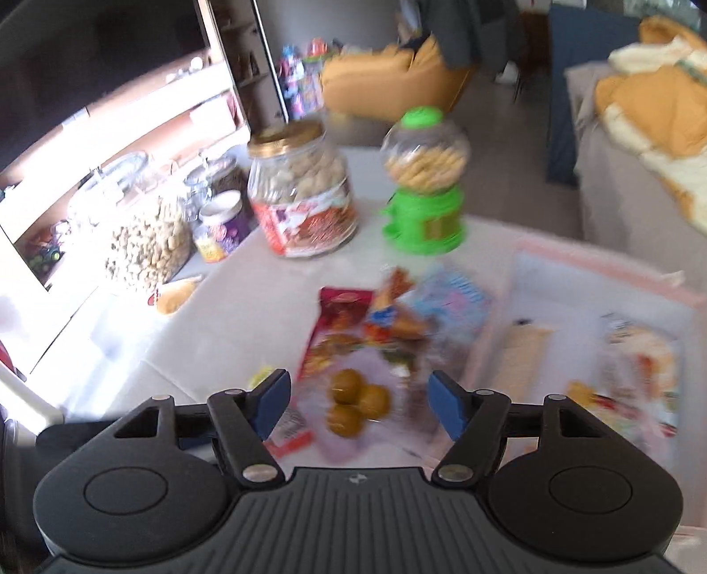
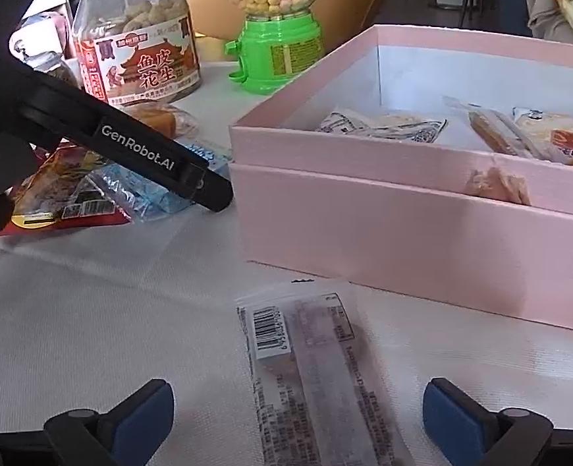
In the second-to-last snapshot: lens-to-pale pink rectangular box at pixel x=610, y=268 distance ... 8.4 in
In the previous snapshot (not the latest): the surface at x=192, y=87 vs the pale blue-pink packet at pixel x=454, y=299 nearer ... the pale blue-pink packet at pixel x=454, y=299
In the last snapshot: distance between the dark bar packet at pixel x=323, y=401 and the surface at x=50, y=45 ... 96.4 in
